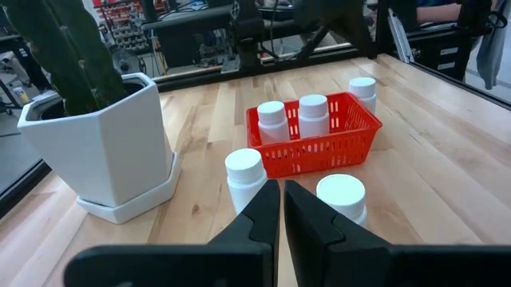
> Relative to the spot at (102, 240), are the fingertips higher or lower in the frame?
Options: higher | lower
higher
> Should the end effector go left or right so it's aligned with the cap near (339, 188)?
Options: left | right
right
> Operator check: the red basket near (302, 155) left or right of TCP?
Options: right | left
right
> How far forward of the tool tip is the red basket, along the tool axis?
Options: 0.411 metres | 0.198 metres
0.198 metres
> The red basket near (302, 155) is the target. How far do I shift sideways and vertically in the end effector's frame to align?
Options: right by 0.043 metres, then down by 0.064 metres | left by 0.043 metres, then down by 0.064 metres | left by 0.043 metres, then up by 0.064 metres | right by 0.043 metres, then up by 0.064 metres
right by 0.043 metres, then down by 0.064 metres
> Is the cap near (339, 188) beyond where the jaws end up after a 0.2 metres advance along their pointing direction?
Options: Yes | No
No
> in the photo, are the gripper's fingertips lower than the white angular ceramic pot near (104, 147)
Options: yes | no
yes
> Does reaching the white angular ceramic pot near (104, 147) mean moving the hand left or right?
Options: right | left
left
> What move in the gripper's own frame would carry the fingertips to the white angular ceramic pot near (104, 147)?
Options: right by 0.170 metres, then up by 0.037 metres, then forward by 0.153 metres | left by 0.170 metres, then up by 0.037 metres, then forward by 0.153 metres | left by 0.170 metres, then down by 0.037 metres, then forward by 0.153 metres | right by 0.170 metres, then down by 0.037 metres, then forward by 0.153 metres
left by 0.170 metres, then down by 0.037 metres, then forward by 0.153 metres
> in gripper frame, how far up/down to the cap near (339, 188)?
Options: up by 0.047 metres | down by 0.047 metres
down by 0.047 metres
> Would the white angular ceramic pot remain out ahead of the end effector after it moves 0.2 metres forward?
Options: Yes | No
No
